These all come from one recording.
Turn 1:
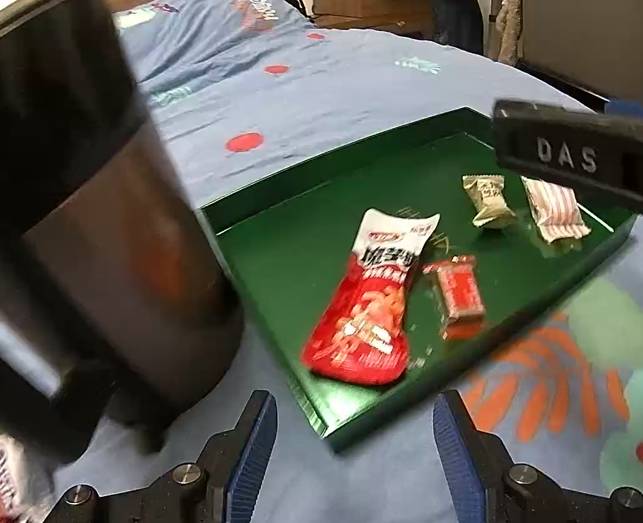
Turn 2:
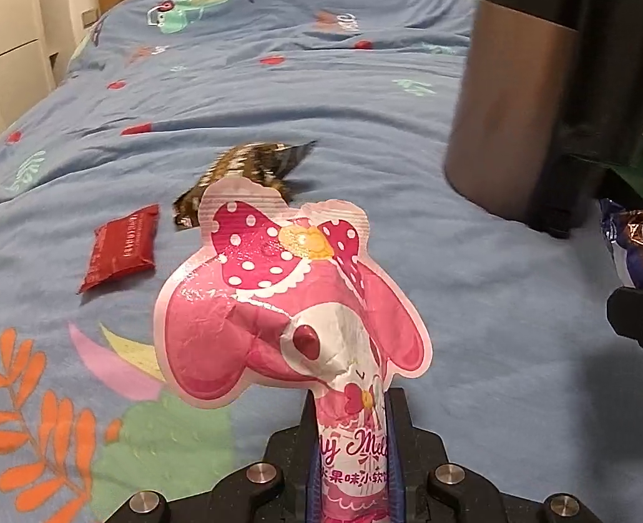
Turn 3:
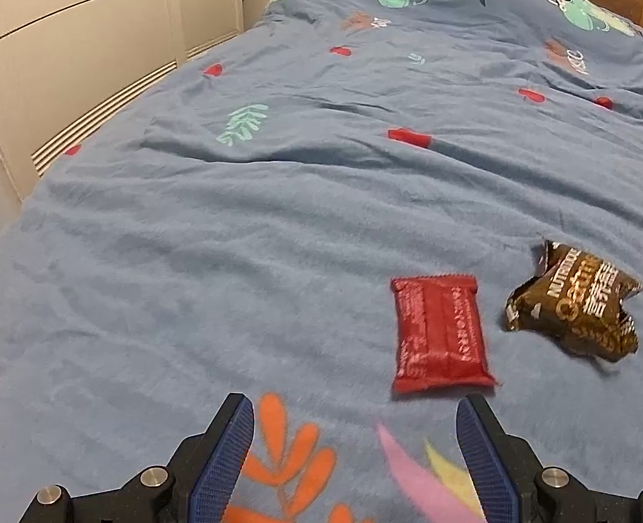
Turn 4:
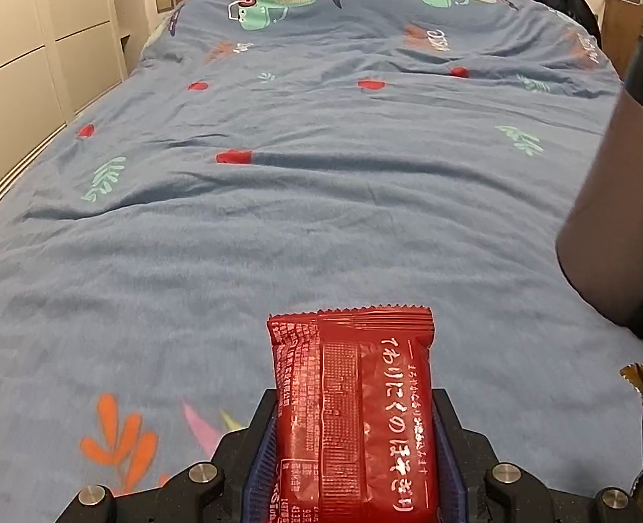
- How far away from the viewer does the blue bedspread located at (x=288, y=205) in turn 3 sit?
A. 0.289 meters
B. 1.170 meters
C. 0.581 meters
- A.
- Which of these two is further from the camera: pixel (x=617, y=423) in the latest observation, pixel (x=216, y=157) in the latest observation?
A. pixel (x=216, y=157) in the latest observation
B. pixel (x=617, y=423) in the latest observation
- A.
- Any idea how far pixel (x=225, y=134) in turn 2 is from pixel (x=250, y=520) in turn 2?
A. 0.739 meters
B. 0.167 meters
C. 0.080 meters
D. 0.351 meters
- D.
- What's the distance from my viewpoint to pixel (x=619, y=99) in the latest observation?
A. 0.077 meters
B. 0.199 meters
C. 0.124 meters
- B.
